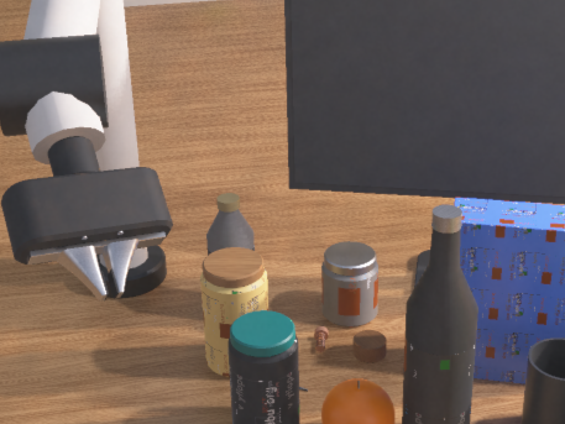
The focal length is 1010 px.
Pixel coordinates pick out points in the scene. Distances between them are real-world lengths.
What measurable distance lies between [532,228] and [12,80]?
1.963ft

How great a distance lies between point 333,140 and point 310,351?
0.289 metres

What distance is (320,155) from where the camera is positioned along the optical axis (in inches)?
54.95

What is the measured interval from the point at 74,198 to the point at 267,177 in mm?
902

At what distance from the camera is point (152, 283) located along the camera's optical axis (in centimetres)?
146.0

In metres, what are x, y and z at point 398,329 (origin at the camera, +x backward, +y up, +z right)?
(-1.368, -0.159, 0.157)

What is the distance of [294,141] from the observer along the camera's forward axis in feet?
4.569

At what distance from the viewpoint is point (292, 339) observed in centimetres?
111.6

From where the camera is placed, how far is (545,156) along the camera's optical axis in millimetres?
1340

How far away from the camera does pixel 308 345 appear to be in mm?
1340

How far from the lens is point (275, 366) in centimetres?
110.7

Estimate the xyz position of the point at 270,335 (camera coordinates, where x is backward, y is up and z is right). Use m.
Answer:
(-1.114, -0.136, -0.014)

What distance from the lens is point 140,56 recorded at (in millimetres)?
2389

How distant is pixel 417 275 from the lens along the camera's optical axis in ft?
4.824

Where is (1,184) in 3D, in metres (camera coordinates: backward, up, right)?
(-1.791, 0.049, -0.502)
